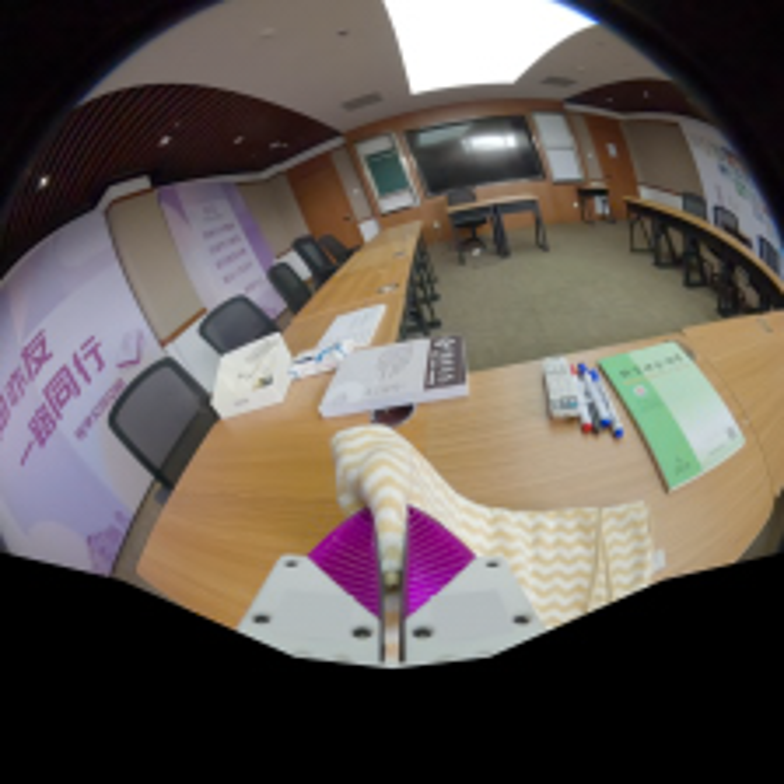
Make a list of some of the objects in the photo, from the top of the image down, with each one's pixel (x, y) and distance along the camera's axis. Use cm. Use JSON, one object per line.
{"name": "large black screen", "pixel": [470, 152], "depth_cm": 398.1}
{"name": "wooden door", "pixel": [316, 187], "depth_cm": 474.1}
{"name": "black office chair", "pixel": [474, 218], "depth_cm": 337.2}
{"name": "black office chair", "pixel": [330, 246], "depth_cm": 311.0}
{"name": "purple banner", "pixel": [222, 250], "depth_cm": 325.6}
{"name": "black office chair", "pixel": [313, 257], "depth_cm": 252.9}
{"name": "black office chair", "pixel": [281, 274], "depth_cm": 194.5}
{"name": "black office chair", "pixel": [239, 320], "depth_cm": 154.9}
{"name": "thick white book", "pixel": [358, 327], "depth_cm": 91.9}
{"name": "thick white book", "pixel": [404, 372], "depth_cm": 58.9}
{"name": "black office chair", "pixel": [162, 418], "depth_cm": 98.8}

